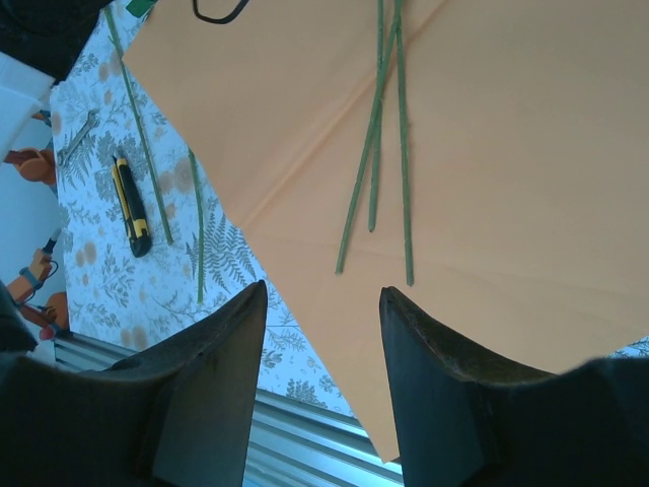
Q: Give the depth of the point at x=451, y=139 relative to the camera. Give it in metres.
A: About 0.315 metres
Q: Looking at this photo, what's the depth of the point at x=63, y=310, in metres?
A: About 0.786 metres
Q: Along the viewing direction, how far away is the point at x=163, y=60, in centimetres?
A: About 50.8 centimetres
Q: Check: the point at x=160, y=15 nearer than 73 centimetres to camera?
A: Yes
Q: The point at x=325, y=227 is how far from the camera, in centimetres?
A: About 38.9 centimetres
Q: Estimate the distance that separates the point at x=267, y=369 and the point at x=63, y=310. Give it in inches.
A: About 22.3 inches
